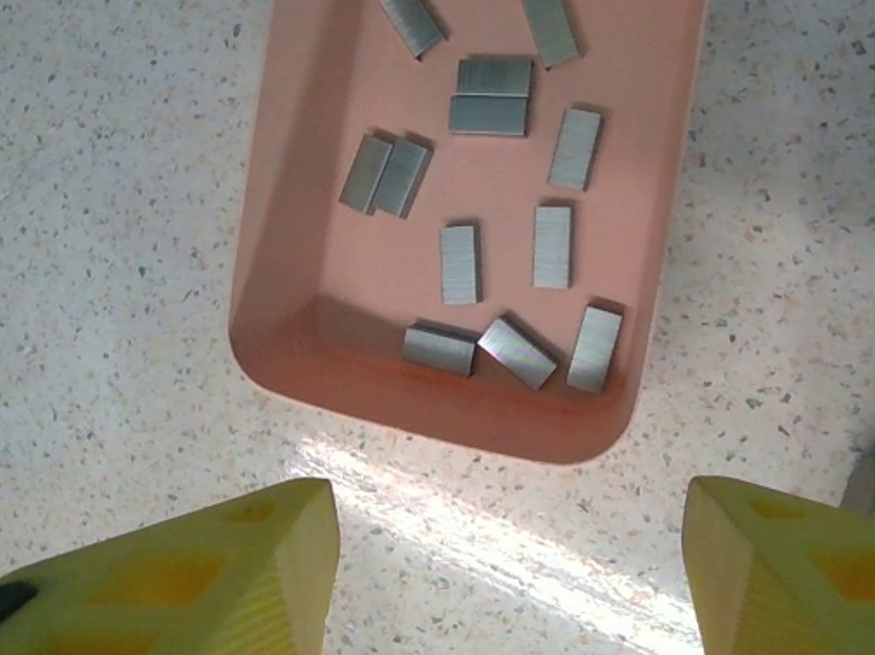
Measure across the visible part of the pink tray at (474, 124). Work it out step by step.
True size ≈ 13.7 cm
Edges: (262, 91), (680, 158)
Size in the image = √((680 − 262)² + (158 − 91)²) = 423 px
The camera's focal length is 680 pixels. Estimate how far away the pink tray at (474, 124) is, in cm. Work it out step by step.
Distance = focal length × true size / size in the image = 680 × 13.7 / 423 = 22.0 cm
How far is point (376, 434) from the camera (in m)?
0.247
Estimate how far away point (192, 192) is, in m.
0.270
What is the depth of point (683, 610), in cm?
21.7
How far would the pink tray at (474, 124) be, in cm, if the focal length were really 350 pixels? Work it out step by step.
Distance = focal length × true size / size in the image = 350 × 13.7 / 423 = 11.3 cm
